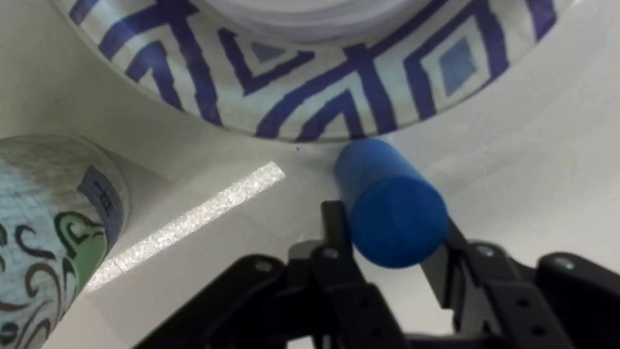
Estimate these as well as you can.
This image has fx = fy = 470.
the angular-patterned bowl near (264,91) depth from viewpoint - 5.2 inches
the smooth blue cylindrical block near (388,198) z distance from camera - 5.5 inches
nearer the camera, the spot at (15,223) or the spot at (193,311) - the spot at (193,311)
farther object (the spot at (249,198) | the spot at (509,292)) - the spot at (249,198)
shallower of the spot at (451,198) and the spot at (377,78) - the spot at (377,78)
